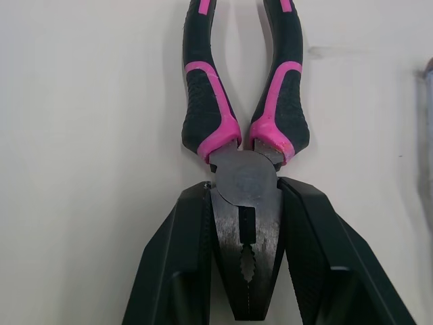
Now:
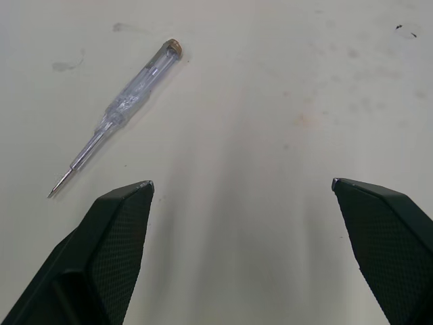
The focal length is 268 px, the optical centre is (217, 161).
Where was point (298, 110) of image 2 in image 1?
out of view
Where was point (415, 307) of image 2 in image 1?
on the gripper
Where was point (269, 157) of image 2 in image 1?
out of view
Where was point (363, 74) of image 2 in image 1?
out of view
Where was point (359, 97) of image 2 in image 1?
out of view
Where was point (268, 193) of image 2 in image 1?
out of view
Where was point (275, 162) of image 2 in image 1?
out of view
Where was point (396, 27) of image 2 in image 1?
out of view
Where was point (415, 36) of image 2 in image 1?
out of view
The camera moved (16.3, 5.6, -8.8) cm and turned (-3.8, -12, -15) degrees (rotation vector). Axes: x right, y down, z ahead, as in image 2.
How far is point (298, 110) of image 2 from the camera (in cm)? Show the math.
Same point in image 1: out of view, so can't triangulate
Estimated depth ≈ 17.1 cm
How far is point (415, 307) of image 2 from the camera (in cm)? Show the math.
Same point in image 1: it moves with the camera, so can't triangulate
Estimated depth ≈ 6.2 cm
